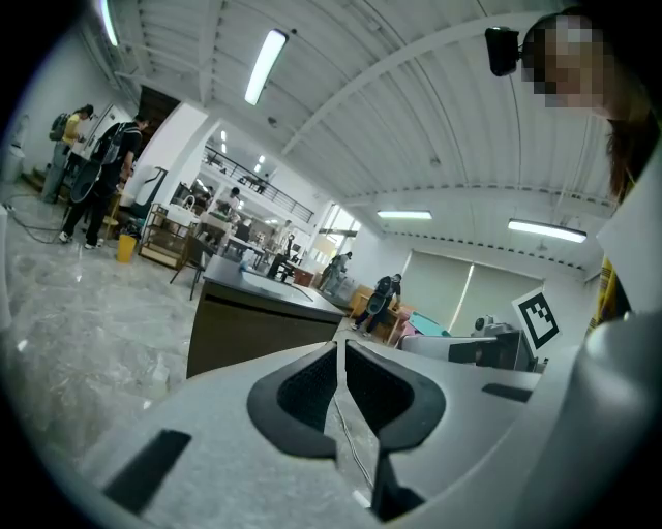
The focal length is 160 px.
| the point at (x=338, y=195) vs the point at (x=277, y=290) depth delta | 9.1 feet |
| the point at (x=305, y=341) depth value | 2.8 feet |
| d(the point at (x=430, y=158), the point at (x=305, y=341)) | 8.4 feet |
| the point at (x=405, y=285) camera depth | 14.2 feet |
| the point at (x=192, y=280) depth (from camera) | 6.1 feet |
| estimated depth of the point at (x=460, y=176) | 5.5 feet |
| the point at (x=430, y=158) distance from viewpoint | 5.6 feet |
